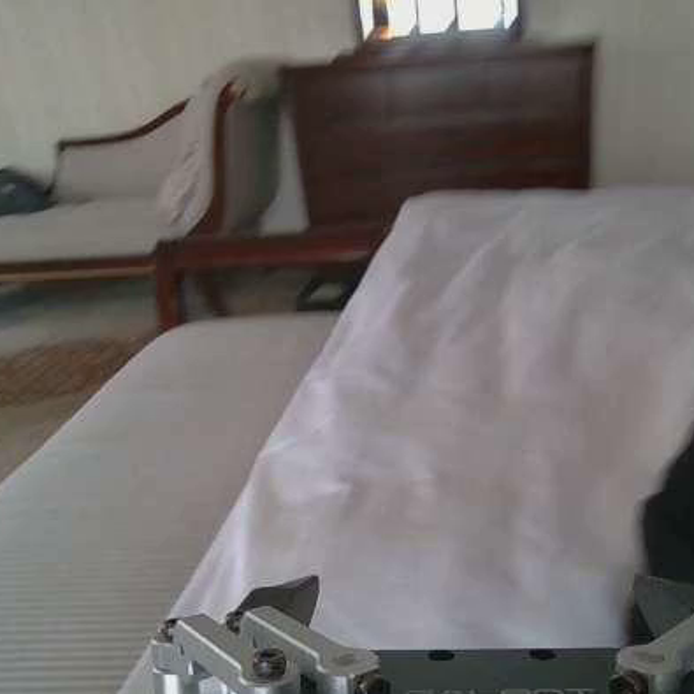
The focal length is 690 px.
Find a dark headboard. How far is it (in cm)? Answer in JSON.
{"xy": [396, 123], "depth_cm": 256.7}
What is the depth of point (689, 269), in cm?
81.5
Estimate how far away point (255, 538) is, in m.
0.475
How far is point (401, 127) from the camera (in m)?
2.573
